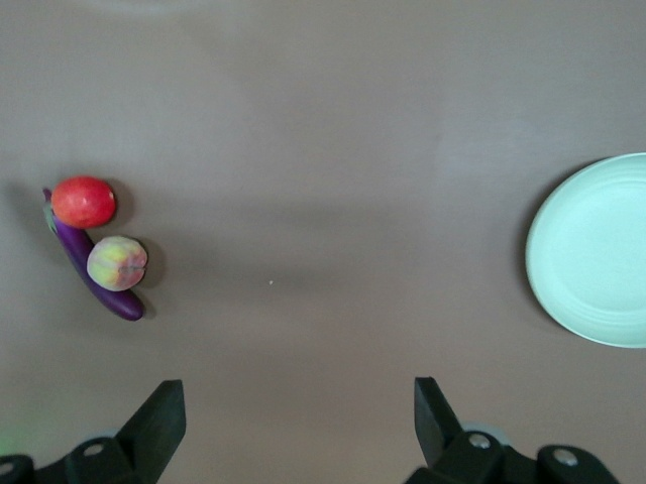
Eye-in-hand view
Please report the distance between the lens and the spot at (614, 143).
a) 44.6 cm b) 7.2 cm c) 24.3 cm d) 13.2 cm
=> a) 44.6 cm
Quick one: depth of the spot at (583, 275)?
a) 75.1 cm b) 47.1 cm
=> b) 47.1 cm
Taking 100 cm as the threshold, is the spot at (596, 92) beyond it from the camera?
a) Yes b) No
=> b) No
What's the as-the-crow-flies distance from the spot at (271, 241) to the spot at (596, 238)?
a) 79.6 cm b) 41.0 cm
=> b) 41.0 cm
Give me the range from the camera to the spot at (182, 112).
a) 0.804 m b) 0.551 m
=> b) 0.551 m
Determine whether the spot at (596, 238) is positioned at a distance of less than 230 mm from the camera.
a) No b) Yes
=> a) No
